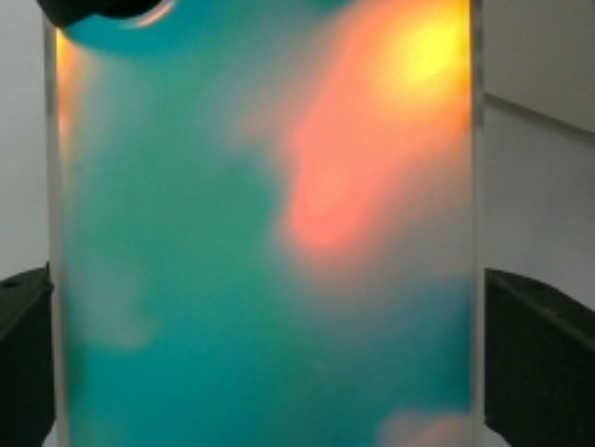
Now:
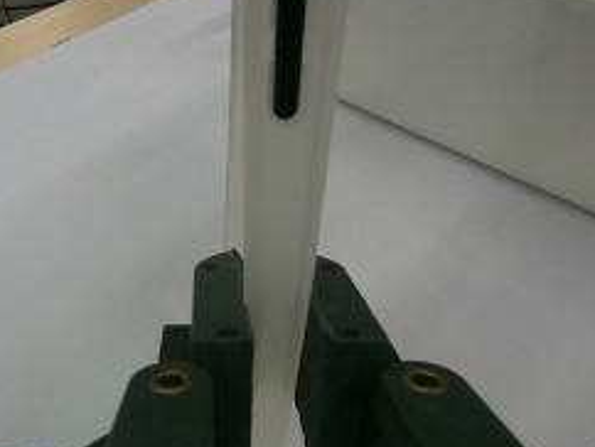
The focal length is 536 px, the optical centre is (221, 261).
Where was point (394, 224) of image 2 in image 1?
hidden
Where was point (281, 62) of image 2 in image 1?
moved
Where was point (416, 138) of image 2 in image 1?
hidden
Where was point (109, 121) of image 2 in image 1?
[9, 51]
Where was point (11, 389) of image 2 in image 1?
out of view
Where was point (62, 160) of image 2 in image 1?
out of view
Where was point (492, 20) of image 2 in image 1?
out of view
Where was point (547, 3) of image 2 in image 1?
out of view
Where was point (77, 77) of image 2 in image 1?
out of view
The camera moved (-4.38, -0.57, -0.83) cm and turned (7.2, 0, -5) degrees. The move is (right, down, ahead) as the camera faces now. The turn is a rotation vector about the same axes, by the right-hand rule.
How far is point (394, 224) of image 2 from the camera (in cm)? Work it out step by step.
Match in image 1: hidden, so can't triangulate
Estimated depth ≈ 26.6 cm
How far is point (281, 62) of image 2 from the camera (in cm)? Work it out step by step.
Match in image 1: it moved, so can't triangulate
Estimated depth ≈ 6.4 cm
